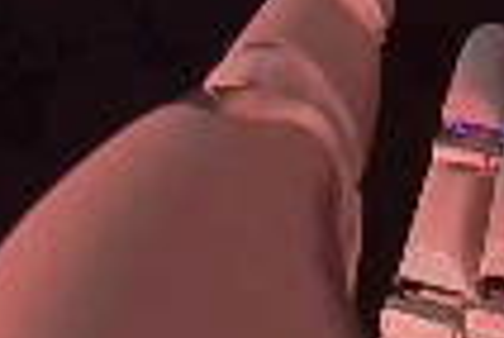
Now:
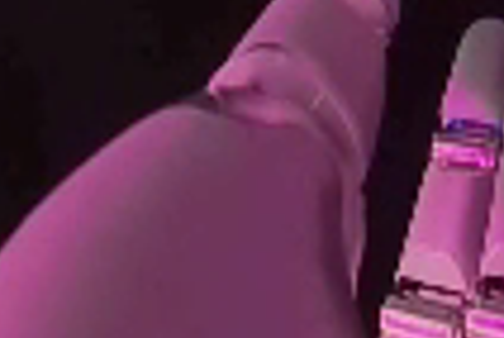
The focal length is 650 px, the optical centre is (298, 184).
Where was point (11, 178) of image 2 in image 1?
[22, 131]
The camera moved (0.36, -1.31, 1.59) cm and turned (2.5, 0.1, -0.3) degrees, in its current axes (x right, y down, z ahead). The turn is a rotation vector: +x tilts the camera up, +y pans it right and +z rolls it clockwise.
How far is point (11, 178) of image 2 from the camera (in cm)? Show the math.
Match in image 1: (22, 131)
Lens distortion: too large to triangulate
Estimated depth: about 65.1 cm
